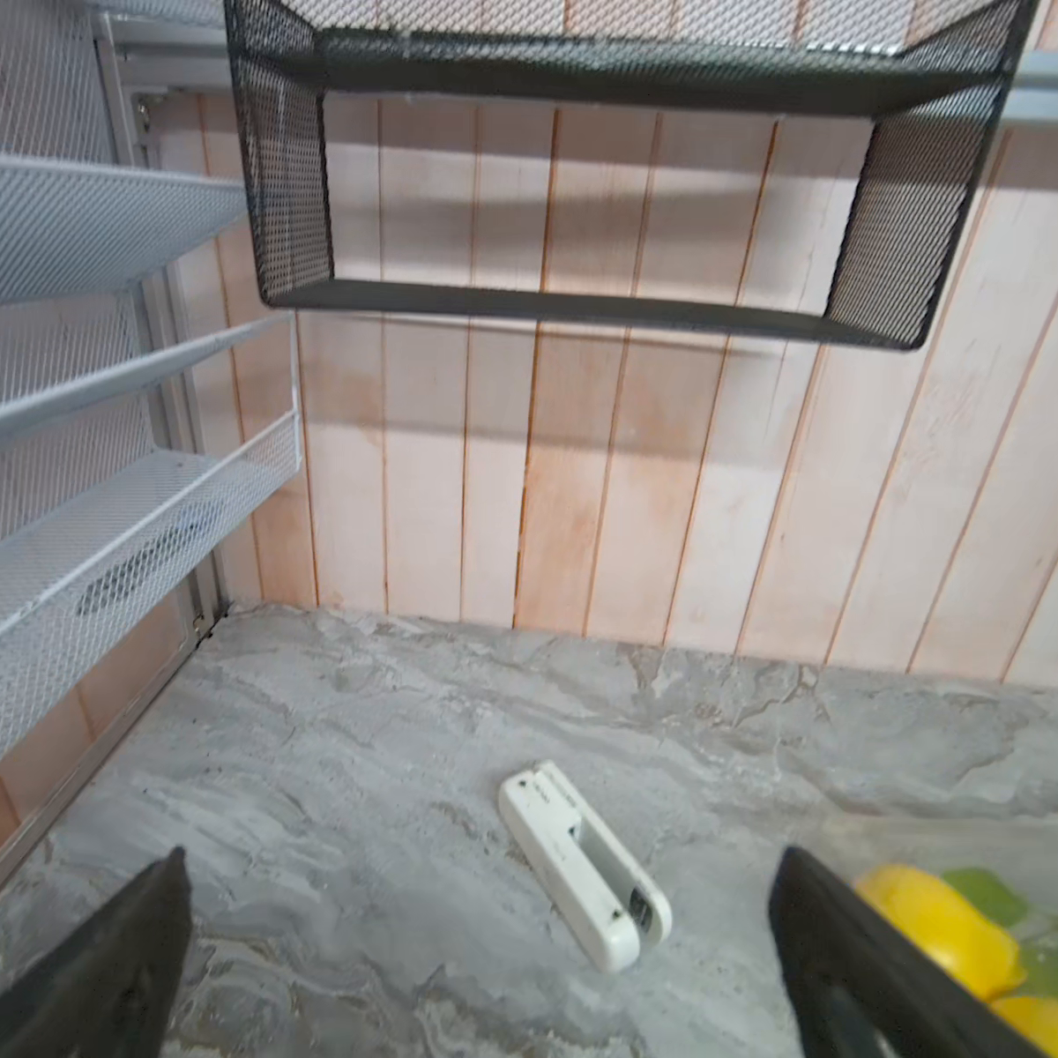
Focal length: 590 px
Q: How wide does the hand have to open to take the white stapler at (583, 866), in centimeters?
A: The white stapler at (583, 866) has a width of 4.4 cm.
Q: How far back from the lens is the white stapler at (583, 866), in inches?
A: The white stapler at (583, 866) is at a depth of 11.8 in.
